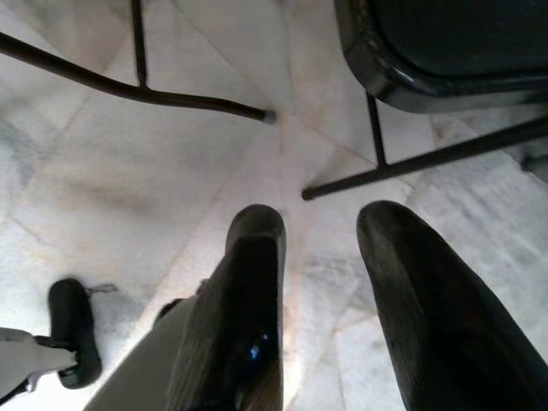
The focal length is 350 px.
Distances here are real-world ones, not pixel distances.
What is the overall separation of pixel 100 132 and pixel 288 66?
1.229 ft

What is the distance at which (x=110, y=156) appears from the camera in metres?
0.637

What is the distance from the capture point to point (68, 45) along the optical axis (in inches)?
25.50

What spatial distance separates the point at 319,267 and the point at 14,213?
22.48 inches

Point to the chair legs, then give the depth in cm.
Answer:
(197, 98), 54.2 cm

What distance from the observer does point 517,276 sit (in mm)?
663

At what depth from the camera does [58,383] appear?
0.621 meters

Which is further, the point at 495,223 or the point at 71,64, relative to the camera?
the point at 495,223

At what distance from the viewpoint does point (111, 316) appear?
623 mm

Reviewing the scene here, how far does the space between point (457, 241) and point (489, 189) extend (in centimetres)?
11.9

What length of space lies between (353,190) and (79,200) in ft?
1.672

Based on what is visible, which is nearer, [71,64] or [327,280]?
[71,64]

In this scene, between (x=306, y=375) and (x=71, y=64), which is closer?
(x=71, y=64)

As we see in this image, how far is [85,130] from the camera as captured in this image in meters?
0.638

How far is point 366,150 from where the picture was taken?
654mm

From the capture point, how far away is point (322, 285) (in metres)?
0.644

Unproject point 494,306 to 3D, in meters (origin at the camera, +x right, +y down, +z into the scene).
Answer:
(0.039, 0.019, 0.061)

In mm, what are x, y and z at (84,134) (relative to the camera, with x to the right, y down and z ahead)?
(-353, -127, 638)

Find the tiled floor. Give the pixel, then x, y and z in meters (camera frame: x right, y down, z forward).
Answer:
(103,171), at (-0.316, -0.058, 0.636)
